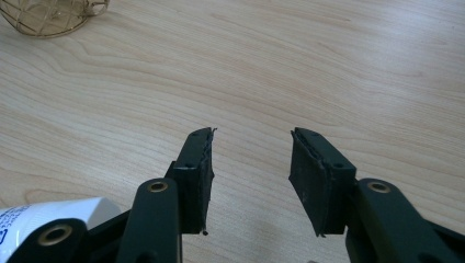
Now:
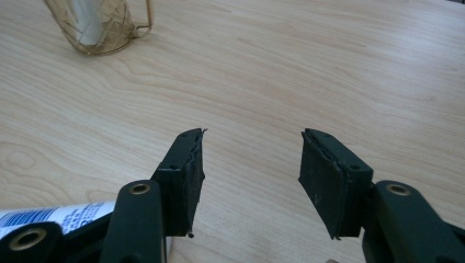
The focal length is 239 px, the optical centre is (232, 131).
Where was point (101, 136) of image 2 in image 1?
[46, 126]
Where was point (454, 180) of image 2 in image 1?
[447, 160]
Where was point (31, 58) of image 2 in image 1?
out of view
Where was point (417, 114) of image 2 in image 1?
[406, 91]
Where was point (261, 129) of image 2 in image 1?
[234, 112]
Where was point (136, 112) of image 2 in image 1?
[90, 97]
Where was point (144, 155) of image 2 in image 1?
[97, 145]
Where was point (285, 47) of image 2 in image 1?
[263, 23]
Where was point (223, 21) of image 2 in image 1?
out of view
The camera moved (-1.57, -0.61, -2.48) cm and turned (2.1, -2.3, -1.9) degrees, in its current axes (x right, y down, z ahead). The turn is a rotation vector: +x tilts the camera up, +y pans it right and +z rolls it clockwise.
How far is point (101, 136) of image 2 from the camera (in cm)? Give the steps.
Same point in image 1: (46, 126)
Lens distortion: small
Corrected for the turn = (46, 126) rotated by (-2.1, 2.3, 1.9) degrees = (61, 129)
Parallax in x = 61 - 101 = -40 px
Pixels from centre = 61 - 232 = -171 px
Depth = (focal length * move right - pixels from centre * move ahead) / parallax = (239 * (-1.57) - (-171) * (-2.48)) / (-40) = (-375.23 - 424.08) / (-40) = -799.31 / (-40) = 20.0 cm
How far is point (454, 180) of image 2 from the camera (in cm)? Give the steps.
Same point in image 1: (447, 160)
Lens distortion: small
Corrected for the turn = (447, 160) rotated by (-2.1, 2.3, 1.9) degrees = (465, 178)
Parallax in x = 465 - 454 = 11 px
Pixels from centre = 465 - 232 = 233 px
Depth = (focal length * move right - pixels from centre * move ahead) / parallax = (239 * (-1.57) - 233 * (-2.48)) / 11 = (-375.23 - (-577.84)) / 11 = 202.61 / 11 = 18.4 cm
